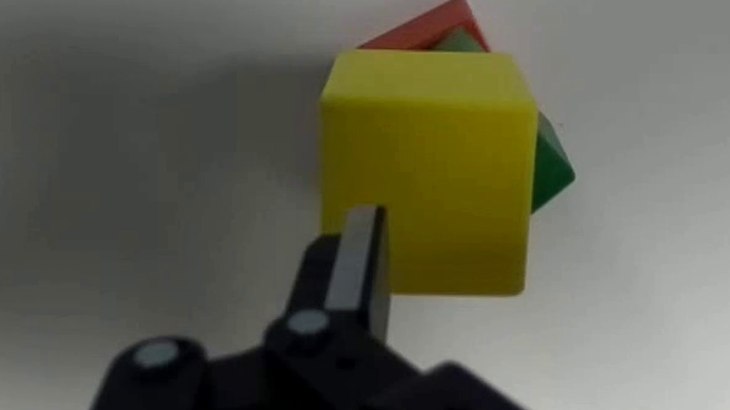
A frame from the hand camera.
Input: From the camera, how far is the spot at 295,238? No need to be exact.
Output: The camera is 367 millimeters from the spot at 295,238.
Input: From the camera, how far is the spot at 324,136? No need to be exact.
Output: The camera is 189 millimeters from the spot at 324,136.
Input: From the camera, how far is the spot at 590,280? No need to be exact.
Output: The camera is 365 millimeters from the spot at 590,280.
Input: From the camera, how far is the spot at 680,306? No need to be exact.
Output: The camera is 367 millimeters from the spot at 680,306.
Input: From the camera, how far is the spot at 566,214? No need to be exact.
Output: The camera is 354 millimeters from the spot at 566,214.
